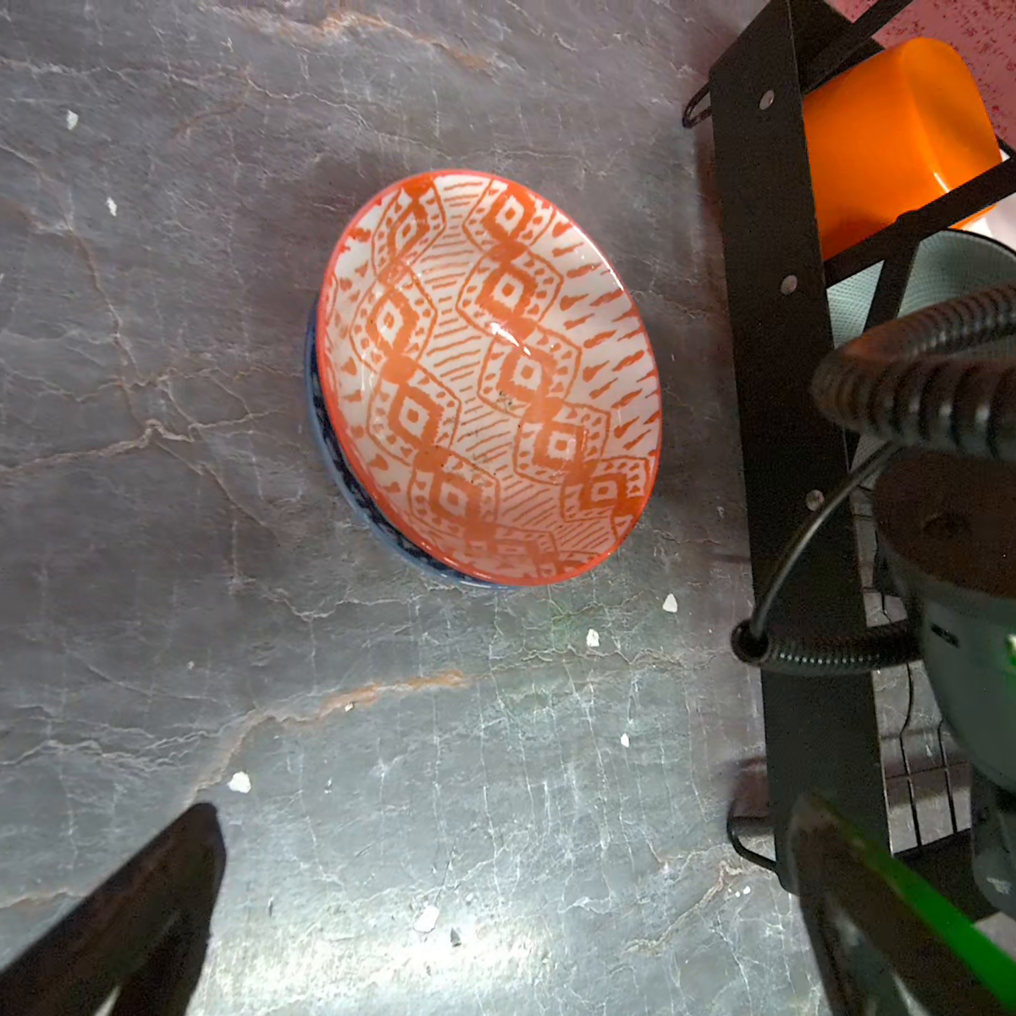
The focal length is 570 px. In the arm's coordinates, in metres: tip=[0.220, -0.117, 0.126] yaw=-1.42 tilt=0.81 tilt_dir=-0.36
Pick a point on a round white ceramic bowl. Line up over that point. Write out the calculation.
Round white ceramic bowl: at (489, 374)
Spot straight below the gripper: (342, 735)
Offset right in the picture ≈ 0.043 m
Offset up in the picture ≈ 0.122 m
Picture right, in the arm's axes = (cos(yaw), sin(yaw)) = (cos(-1.42), sin(-1.42)) = (0.150, -0.989)
Picture up, in the arm's axes = (-sin(yaw), cos(yaw)) = (0.989, 0.150)
Move = offset right × picture right + offset up × picture up = 0.043 × (0.150, -0.989) + 0.122 × (0.989, 0.150) = (0.127, -0.024) m
Goal = tip + move = (0.220, -0.117) + (0.127, -0.024) = (0.347, -0.141) m
Distance to move = √(0.127² + (-0.024)²) = 0.129 m
Already lined up (within 0.02 m)? 0.129 ≥ 0.02, so no
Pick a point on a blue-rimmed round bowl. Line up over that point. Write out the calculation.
Blue-rimmed round bowl: at (363, 511)
Spot straight below the gripper: (342, 735)
Offset right in the picture ≈ -0.010 m, after correcting for the viewing angle (in raw pixels, the point is right of the landing spot)
Offset up in the picture ≈ 0.061 m
Picture right, in the arm's axes = (cos(yaw), sin(yaw)) = (cos(-1.42), sin(-1.42)) = (0.150, -0.989)
Picture up, in the arm's axes = (-sin(yaw), cos(yaw)) = (0.989, 0.150)
Move = offset right × picture right + offset up × picture up = -0.010 × (0.150, -0.989) + 0.061 × (0.989, 0.150) = (0.059, 0.019) m
Goal = tip + move = (0.220, -0.117) + (0.059, 0.019) = (0.279, -0.098) m
Distance to move = √(0.059² + 0.019²) = 0.062 m
Already lined up (within 0.02 m)? 0.062 ≥ 0.02, so no
